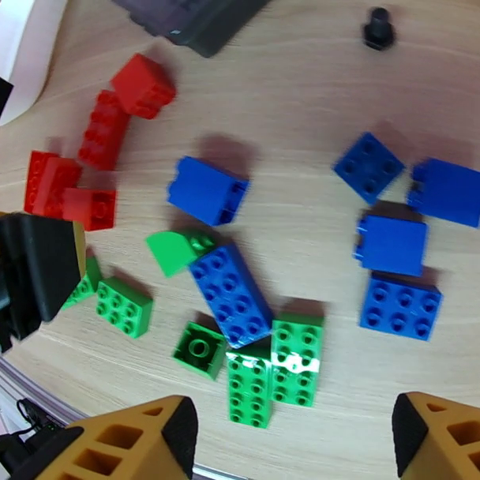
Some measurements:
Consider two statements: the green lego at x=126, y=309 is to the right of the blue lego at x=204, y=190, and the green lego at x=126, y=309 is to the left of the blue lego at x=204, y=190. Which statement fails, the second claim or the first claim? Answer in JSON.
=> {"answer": "the first claim"}
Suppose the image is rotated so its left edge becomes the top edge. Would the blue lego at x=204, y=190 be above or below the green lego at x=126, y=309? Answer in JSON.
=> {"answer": "below"}
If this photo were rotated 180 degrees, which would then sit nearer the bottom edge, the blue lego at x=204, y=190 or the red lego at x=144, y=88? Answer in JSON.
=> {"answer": "the red lego"}
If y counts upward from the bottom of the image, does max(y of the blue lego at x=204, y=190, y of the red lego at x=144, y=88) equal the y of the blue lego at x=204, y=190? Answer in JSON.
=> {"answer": "no"}
